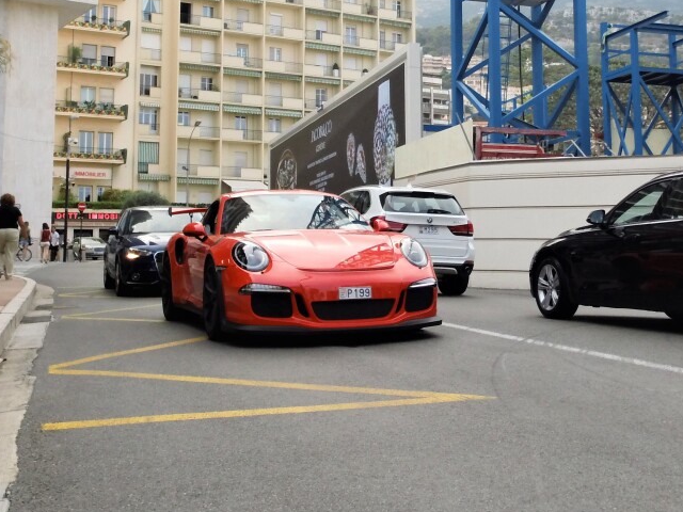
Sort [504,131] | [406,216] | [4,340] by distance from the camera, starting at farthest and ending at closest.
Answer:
[504,131] → [406,216] → [4,340]

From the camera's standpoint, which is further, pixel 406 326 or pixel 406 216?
pixel 406 216

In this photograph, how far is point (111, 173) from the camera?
75.2 metres

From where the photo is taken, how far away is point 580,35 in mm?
34280

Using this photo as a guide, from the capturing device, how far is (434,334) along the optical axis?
360 inches

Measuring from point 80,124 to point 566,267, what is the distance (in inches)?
2678

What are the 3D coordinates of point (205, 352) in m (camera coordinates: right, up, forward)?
(-1.12, -0.79, 8.43)

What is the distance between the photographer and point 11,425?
5.89 meters

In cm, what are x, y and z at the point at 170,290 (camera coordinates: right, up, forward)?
(-189, -37, 1129)

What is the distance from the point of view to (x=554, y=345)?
8.24 m

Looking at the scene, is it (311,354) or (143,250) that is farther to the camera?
(143,250)

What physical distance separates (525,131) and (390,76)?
513 centimetres

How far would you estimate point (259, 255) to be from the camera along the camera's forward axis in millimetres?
8501

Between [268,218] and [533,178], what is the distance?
1011 cm

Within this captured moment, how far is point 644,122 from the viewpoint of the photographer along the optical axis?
3764 cm

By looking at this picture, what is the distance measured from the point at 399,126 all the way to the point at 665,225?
19574 mm

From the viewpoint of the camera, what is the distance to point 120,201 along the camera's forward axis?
7465cm

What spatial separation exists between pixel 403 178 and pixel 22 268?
64.5 feet

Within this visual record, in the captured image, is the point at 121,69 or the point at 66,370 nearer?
the point at 66,370

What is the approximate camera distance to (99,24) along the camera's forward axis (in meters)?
73.8

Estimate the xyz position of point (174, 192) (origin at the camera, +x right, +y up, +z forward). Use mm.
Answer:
(-13228, 5159, 80006)

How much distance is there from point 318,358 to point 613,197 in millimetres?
10819

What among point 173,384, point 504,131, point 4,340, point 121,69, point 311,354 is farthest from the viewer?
point 121,69
